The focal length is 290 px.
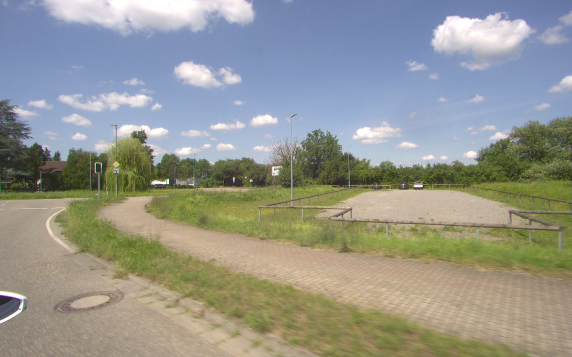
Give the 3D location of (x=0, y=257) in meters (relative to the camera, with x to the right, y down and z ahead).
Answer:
(-6.10, 1.50, 6.23)

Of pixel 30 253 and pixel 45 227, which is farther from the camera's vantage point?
pixel 45 227

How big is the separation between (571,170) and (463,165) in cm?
1657

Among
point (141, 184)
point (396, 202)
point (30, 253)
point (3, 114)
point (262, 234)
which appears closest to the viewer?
point (30, 253)

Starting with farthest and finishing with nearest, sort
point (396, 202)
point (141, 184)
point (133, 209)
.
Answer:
point (141, 184), point (396, 202), point (133, 209)

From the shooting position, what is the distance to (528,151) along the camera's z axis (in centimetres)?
6121

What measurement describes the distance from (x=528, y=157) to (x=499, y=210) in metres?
52.4

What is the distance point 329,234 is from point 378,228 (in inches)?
271

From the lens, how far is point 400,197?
1457 inches

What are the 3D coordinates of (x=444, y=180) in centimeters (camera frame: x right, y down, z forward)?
(3372, -65, 6244)

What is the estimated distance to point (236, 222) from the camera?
11.3m

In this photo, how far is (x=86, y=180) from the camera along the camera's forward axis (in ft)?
204

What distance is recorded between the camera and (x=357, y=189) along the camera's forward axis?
57792 millimetres

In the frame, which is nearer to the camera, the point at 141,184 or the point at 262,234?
the point at 262,234

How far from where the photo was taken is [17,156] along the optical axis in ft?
186

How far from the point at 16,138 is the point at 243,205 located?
51645 millimetres

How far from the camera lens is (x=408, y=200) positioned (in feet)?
105

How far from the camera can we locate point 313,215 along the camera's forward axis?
21427mm

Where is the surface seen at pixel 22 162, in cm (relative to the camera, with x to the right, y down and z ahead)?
(-4996, -386, 5546)

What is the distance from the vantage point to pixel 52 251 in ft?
22.5

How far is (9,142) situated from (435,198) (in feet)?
230

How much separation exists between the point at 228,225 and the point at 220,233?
3.89 feet

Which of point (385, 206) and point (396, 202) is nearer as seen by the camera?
point (385, 206)
